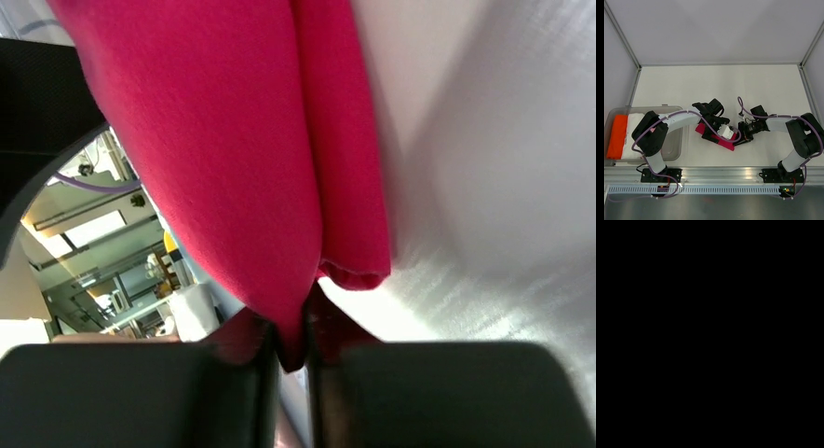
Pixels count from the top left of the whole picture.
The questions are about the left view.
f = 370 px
The t-shirt at 215,140 sits 76mm from the gripper's fingertips.
